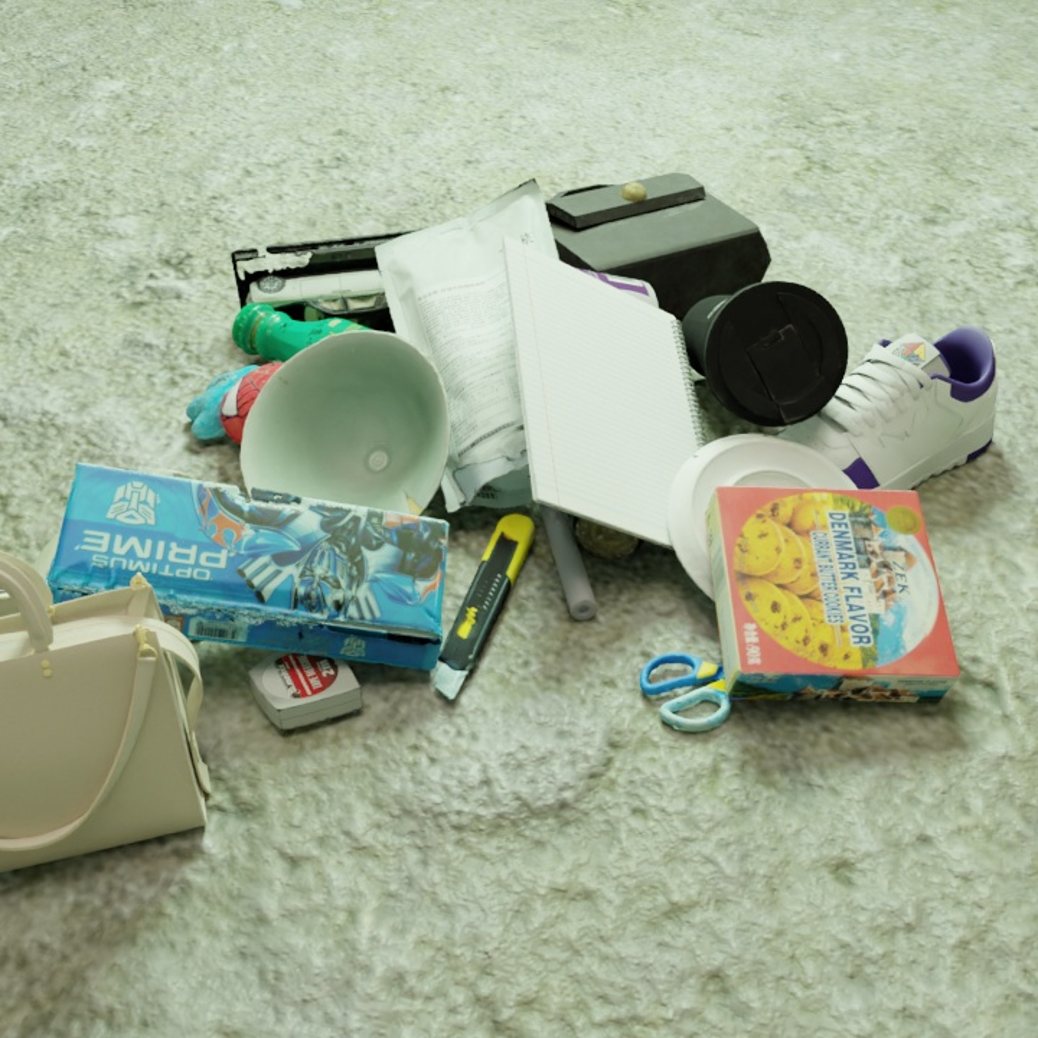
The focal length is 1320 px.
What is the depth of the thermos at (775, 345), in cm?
105.2
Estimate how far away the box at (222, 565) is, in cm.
84.1
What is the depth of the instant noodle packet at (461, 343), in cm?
102.9
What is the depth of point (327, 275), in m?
1.17
